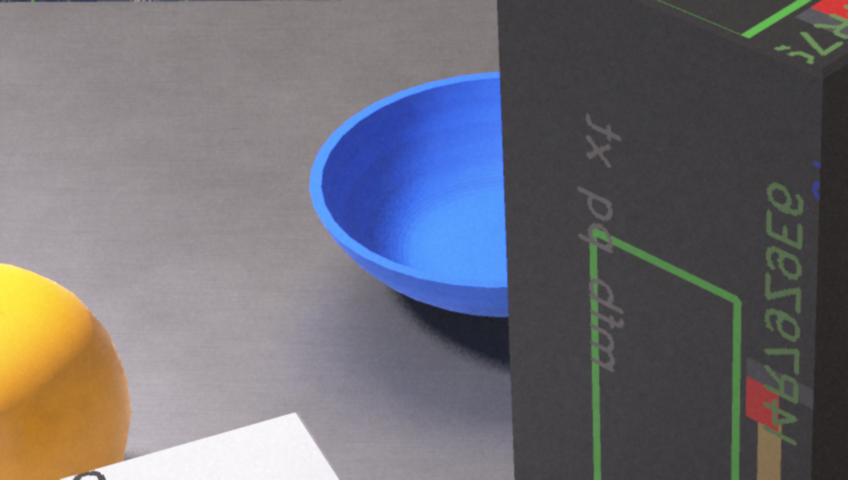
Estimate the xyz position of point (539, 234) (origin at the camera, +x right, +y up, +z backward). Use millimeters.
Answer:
(16, 1, -433)

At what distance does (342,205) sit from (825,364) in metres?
0.429

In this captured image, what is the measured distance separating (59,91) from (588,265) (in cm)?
50.8

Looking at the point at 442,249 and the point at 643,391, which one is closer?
the point at 643,391

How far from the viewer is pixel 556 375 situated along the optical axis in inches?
17.51

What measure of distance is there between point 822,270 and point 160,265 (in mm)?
460

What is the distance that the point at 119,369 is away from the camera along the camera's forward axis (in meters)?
0.730

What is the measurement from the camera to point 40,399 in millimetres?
705

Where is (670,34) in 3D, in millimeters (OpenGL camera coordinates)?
(31, 26, -397)

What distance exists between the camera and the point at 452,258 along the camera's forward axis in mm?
830

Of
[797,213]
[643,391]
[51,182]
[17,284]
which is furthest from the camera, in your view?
[51,182]

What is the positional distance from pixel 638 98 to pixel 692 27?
0.054 ft

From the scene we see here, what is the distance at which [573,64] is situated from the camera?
0.413 m

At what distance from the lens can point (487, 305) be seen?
788 millimetres

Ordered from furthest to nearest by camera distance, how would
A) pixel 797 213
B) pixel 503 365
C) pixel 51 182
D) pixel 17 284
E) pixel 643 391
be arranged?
pixel 51 182 → pixel 503 365 → pixel 17 284 → pixel 643 391 → pixel 797 213

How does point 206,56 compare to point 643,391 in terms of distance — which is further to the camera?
point 206,56

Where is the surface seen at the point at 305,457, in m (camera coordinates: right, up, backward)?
(-0.019, -0.035, -0.508)

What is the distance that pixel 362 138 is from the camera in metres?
0.846

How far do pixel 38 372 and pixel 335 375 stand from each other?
0.363 ft

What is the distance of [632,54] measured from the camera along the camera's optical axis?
0.404 metres

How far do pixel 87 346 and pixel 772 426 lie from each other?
0.326 m

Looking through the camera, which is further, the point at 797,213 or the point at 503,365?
the point at 503,365

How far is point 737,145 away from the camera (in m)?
0.397
